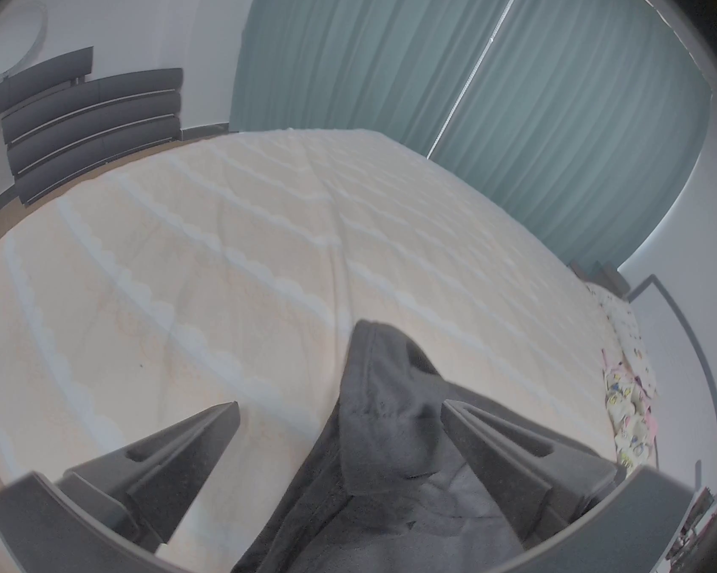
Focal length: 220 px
Check whether the distance from the camera to point (220,269) exceeds 0.1 m. Answer: yep
Depth of point (524,275) from the viewer? Answer: 0.458 m
Point (285,288) and point (330,497): which one is nearer to the camera? Answer: point (330,497)
